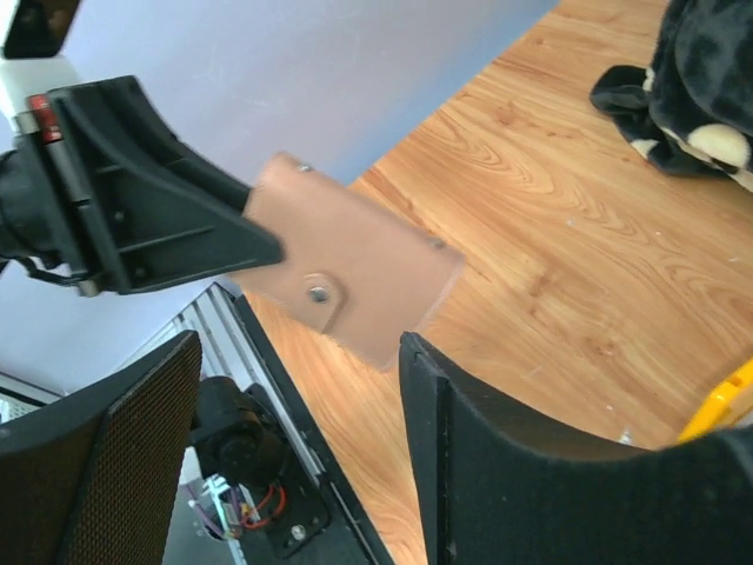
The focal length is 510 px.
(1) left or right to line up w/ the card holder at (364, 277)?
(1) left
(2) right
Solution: (2) right
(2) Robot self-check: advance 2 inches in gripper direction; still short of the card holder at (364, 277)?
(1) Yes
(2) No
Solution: (1) Yes
